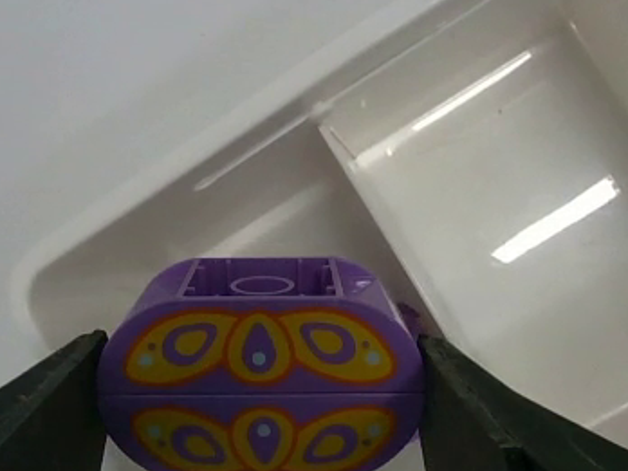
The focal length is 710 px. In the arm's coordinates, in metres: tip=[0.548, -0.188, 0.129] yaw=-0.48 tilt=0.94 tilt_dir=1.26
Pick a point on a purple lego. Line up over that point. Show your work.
Purple lego: at (255, 374)
Spot straight below the gripper: (263, 352)
Gap right in the image ≈ 0.005 m
Gap up in the image ≈ -0.002 m
Image right, in the arm's axes = (cos(yaw), sin(yaw)) = (cos(-0.48), sin(-0.48)) = (0.887, -0.462)
Image up, in the arm's axes = (-sin(yaw), cos(yaw)) = (0.462, 0.887)
Move = gap right × image right + gap up × image up = 0.005 × (0.887, -0.462) + (-0.002) × (0.462, 0.887) = (0.004, -0.004) m
Goal = tip + move = (0.548, -0.188) + (0.004, -0.004) = (0.552, -0.192) m
Distance to move = √(0.004² + (-0.004)²) = 0.006 m
Lined up to begin with (within 0.02 m)? 0.006 < 0.02, so yes
